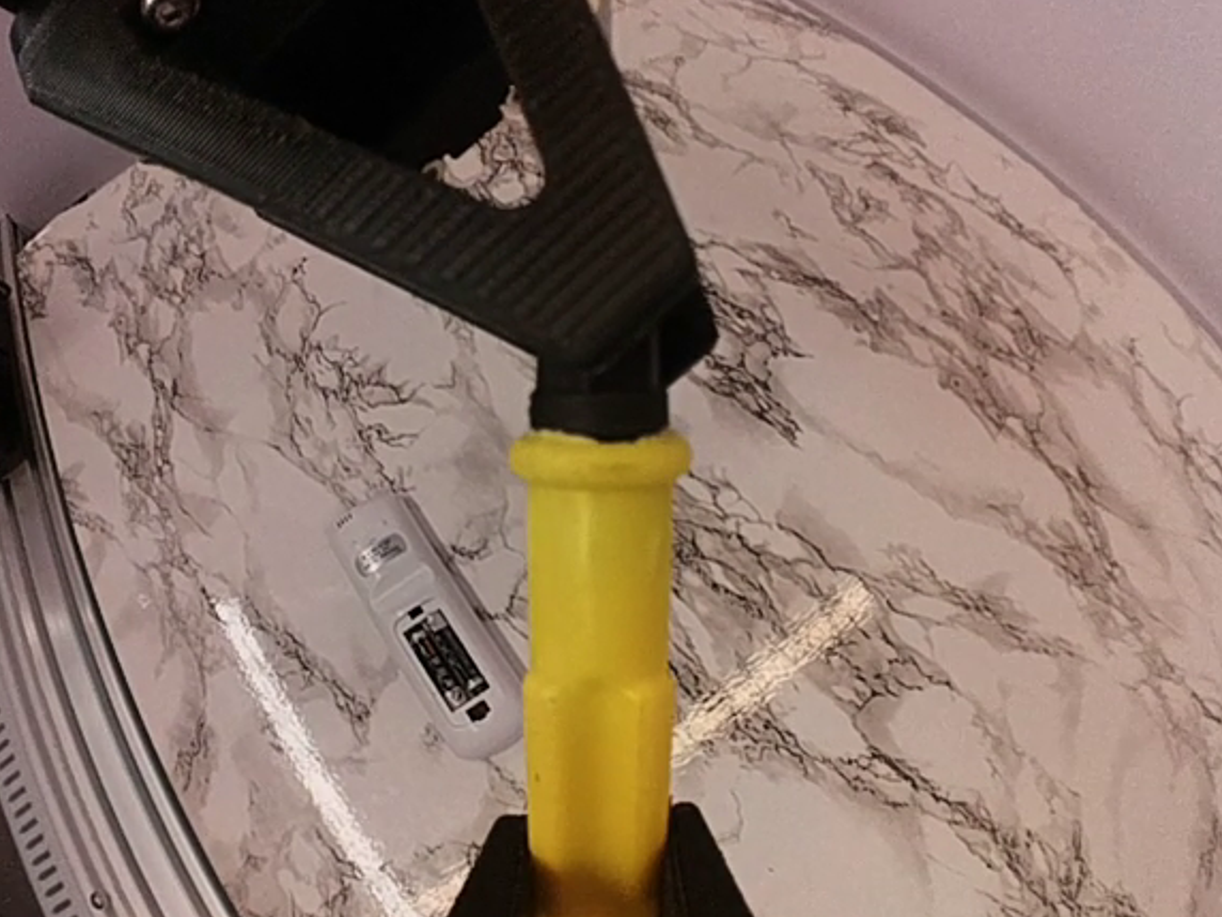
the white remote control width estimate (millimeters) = 43
